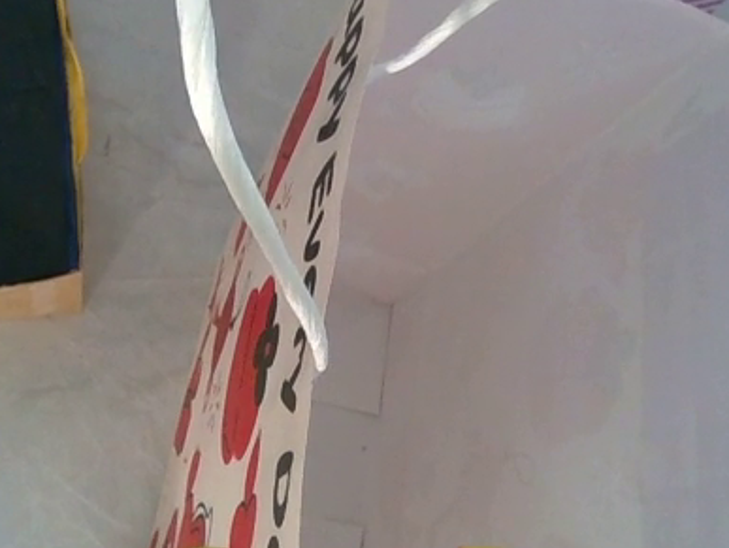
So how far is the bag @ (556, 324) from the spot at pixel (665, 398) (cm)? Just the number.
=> 6.9
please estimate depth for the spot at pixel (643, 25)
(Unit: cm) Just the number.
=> 23.0
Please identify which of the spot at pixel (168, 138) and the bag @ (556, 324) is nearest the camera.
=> bag @ (556, 324)
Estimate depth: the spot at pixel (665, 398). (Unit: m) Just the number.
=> 0.213
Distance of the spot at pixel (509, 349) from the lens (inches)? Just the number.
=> 12.1
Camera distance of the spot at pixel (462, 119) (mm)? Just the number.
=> 284
